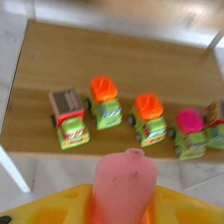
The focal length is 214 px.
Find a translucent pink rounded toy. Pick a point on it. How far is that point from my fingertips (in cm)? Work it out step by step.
Where the fingertips would meet: pixel (120, 196), depth ~ 9.5 cm
Translucent pink rounded toy: pixel (125, 172), depth ~ 8.1 cm
Forward = object depth - fingertip depth = 8.1 - 9.5 = -1.4 cm
Right of the fingertips ~ 0.1 cm
Down from the fingertips ~ -1.4 cm
Distance = sqrt(forward**2 + right**2 + down**2) = sqrt((-1.4)**2 + 0.1**2 + (-1.4)**2) = 2.0 cm
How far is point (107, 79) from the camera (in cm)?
23.0
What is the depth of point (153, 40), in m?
0.332
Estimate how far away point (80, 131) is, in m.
0.211
